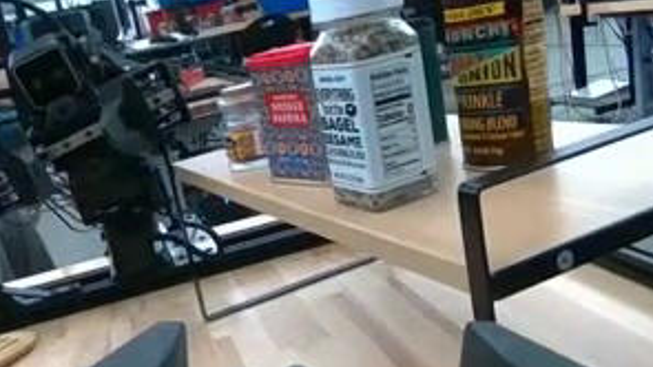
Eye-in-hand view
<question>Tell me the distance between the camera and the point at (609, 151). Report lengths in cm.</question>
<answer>39.0 cm</answer>
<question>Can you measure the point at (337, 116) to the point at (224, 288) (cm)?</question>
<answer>38.3 cm</answer>
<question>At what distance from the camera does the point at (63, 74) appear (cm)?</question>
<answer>57.2 cm</answer>
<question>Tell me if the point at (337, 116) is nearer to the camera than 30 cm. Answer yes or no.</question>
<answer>no</answer>
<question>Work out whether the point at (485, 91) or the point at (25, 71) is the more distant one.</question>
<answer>the point at (25, 71)</answer>
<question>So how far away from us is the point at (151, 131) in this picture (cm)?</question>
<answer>58.8 cm</answer>
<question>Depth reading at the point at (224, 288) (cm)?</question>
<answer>71.5 cm</answer>
